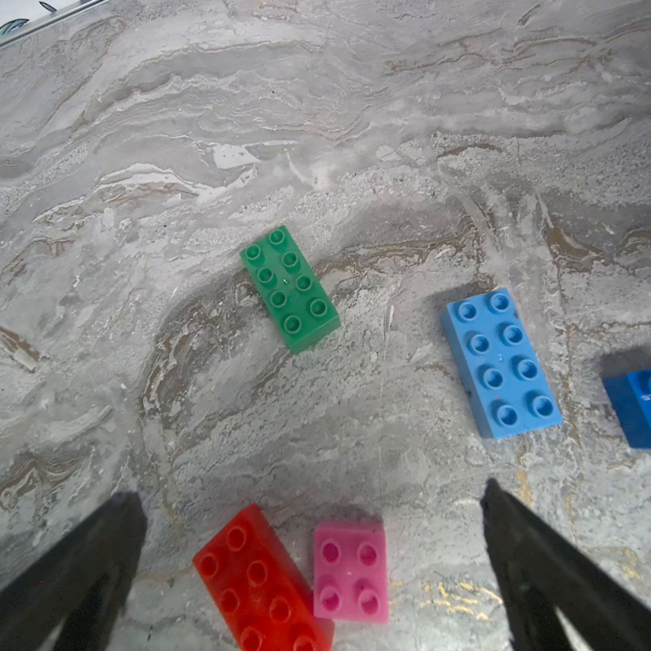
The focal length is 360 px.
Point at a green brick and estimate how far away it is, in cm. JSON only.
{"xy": [288, 288], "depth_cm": 20.6}
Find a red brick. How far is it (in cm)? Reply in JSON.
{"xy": [260, 581], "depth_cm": 15.9}
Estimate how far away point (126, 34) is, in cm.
32.6
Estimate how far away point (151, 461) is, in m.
0.204
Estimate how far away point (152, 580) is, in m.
0.185
